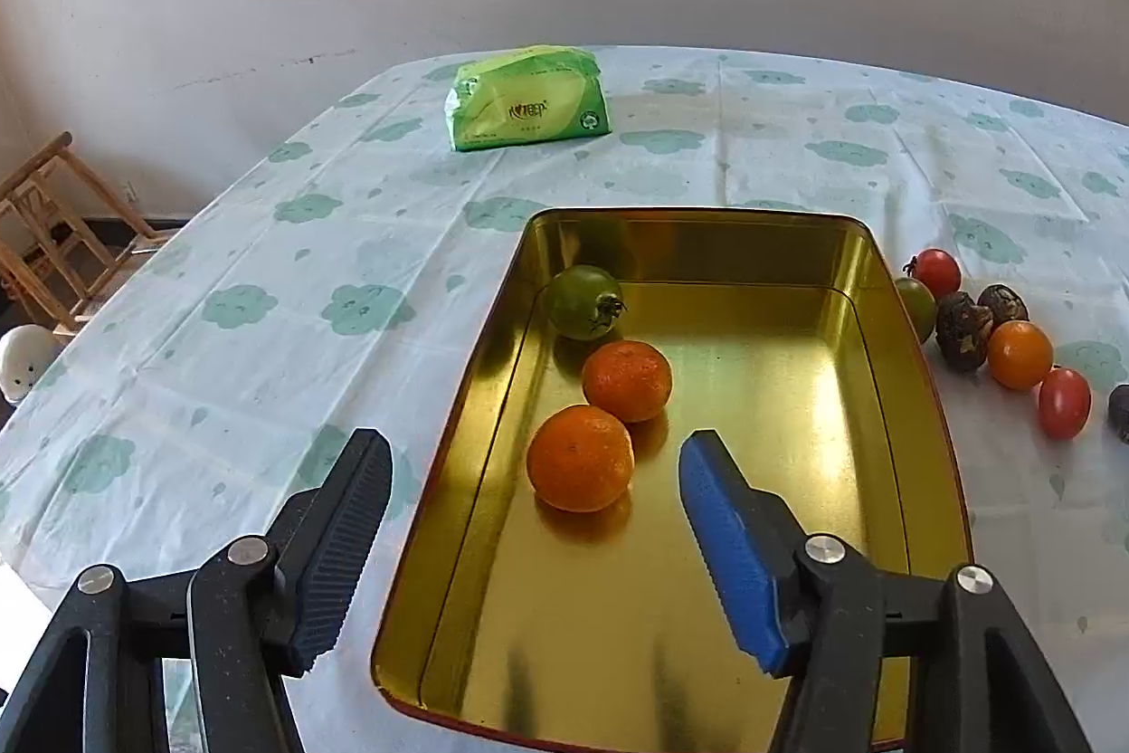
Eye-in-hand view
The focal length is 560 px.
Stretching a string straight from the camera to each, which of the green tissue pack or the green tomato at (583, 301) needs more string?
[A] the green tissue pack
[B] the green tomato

[A] the green tissue pack

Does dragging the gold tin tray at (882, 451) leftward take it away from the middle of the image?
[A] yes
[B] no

[B] no

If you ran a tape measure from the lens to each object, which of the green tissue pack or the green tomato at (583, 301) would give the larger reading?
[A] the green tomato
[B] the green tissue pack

[B] the green tissue pack

